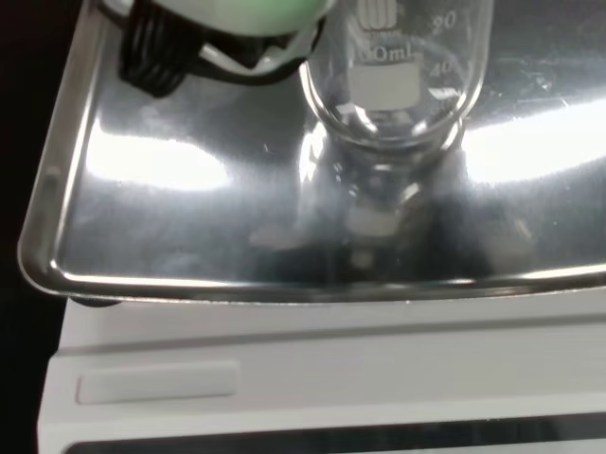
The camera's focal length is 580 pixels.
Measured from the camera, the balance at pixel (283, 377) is fourteen centimetres away.
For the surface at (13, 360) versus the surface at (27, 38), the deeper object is the surface at (27, 38).
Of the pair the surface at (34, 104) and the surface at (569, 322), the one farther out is the surface at (34, 104).
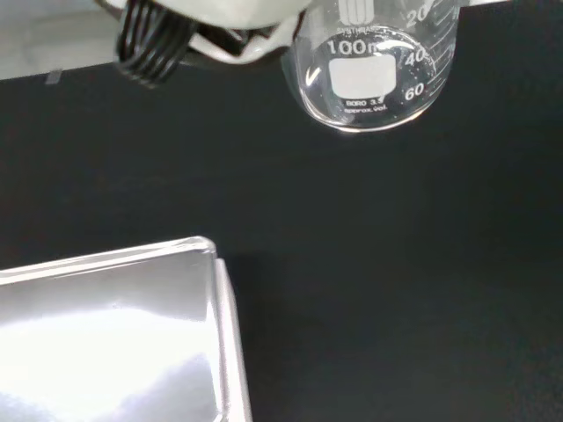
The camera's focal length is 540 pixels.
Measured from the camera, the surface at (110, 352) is thirty-five centimetres away.
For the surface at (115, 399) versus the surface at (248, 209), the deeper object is the surface at (248, 209).
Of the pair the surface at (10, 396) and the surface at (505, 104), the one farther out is the surface at (505, 104).
